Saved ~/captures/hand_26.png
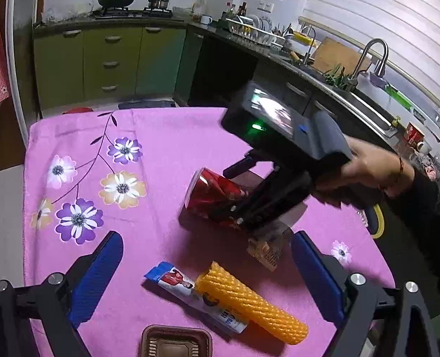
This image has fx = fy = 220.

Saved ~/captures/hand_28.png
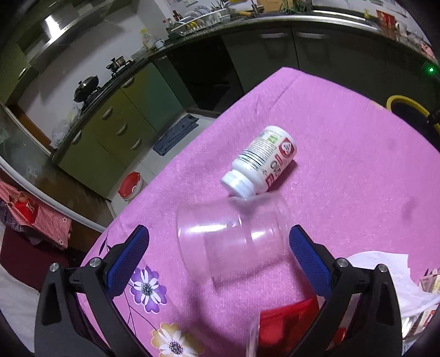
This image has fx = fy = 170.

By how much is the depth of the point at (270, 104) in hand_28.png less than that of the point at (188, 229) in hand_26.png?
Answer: 6.6cm
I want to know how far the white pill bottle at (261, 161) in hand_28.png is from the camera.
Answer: 15.5cm
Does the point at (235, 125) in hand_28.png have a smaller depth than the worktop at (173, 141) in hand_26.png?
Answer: Yes
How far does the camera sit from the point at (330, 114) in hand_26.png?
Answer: 86.1cm
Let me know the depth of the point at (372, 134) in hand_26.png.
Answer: 73.0cm
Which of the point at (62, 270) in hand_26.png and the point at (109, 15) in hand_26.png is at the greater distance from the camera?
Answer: The point at (109, 15) in hand_26.png
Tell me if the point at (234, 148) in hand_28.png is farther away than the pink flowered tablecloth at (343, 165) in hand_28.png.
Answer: Yes
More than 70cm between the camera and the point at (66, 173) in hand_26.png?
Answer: No
